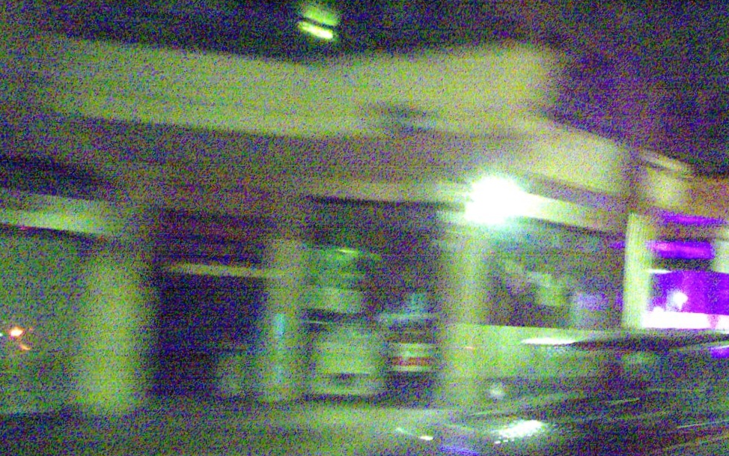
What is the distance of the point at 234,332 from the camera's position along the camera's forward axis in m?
16.7

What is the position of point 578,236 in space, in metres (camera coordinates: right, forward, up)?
(3.35, 11.31, -0.11)

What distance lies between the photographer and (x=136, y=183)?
914cm

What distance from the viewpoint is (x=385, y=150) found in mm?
7337

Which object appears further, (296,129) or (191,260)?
(191,260)

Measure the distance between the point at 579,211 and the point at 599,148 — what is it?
3004 millimetres

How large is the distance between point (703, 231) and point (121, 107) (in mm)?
10750

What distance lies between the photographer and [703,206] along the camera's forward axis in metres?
11.2

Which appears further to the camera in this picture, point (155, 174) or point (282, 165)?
point (155, 174)

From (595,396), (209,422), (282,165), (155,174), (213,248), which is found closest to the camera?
(595,396)

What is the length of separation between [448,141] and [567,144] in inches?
78.7

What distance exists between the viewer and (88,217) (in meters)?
7.62

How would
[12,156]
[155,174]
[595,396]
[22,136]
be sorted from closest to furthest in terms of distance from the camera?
1. [595,396]
2. [22,136]
3. [12,156]
4. [155,174]

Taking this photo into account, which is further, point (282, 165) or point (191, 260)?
point (191, 260)

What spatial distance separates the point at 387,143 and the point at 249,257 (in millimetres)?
5016

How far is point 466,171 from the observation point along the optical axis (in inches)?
309

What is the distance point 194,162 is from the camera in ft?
28.7

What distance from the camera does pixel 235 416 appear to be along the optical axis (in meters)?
8.36

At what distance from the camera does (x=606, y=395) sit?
493 centimetres

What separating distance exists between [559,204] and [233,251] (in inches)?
195

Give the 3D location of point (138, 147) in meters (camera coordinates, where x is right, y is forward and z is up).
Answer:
(-2.29, 8.22, 0.77)

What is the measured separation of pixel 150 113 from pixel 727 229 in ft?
35.6

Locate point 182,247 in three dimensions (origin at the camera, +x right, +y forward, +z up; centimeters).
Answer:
(-265, 1160, -30)
